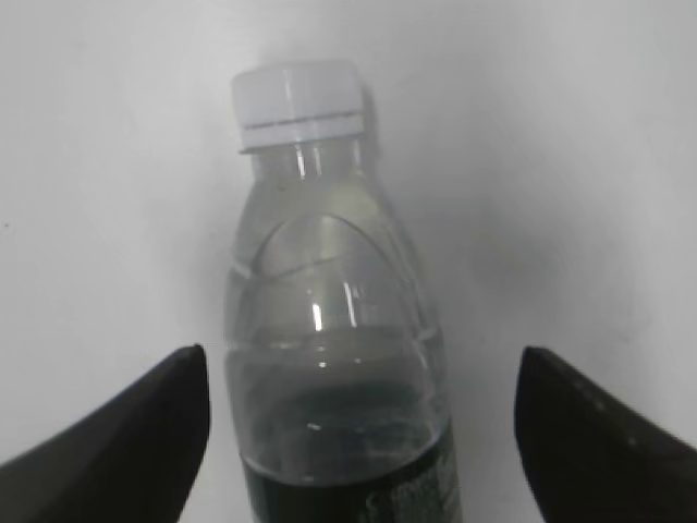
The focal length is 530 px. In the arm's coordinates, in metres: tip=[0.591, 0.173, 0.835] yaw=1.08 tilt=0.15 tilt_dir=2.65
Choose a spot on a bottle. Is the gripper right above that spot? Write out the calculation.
Bottle: at (334, 365)
Where the gripper would land: (360, 382)
Gap right in the picture ≈ -0.006 m
Gap up in the picture ≈ 0.003 m
Picture right, in the arm's axes = (cos(yaw), sin(yaw)) = (cos(1.08), sin(1.08)) = (0.471, 0.882)
Picture up, in the arm's axes = (-sin(yaw), cos(yaw)) = (-0.882, 0.471)
Move = gap right × picture right + gap up × picture up = -0.006 × (0.471, 0.882) + 0.003 × (-0.882, 0.471) = (-0.005, -0.004) m
Goal = tip + move = (0.591, 0.173) + (-0.005, -0.004) = (0.586, 0.169) m
Length of the move = √((-0.005)² + (-0.004)²) = 0.006 m
Lined up (within 0.02 m)? 0.006 < 0.02, so yes
